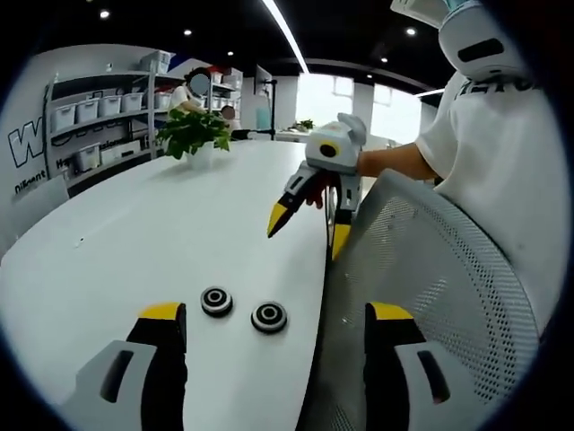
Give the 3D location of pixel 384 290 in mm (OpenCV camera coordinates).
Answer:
(115, 82, 183)

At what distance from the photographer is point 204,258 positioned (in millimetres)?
316

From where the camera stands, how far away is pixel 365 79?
3.912 metres

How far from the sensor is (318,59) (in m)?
3.489

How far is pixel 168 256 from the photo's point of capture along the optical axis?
0.307 metres

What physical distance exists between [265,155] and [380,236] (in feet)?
3.248

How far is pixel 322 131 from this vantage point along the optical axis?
23.4 centimetres

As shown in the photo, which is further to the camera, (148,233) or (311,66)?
(311,66)

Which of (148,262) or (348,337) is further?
(148,262)

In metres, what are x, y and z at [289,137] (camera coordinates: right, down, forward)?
(0.118, -1.517, 3.372)

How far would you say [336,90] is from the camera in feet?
14.186

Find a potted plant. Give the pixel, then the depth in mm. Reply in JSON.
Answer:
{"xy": [192, 135], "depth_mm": 713}

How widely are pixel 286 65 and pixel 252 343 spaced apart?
6.130 m

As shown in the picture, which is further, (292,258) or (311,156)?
(292,258)

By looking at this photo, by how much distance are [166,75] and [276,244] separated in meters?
2.970

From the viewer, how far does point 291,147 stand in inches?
57.34

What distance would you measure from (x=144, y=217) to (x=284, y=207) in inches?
16.05

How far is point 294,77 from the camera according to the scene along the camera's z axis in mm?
4406

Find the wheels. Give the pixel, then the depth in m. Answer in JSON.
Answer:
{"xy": [218, 302], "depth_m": 0.219}
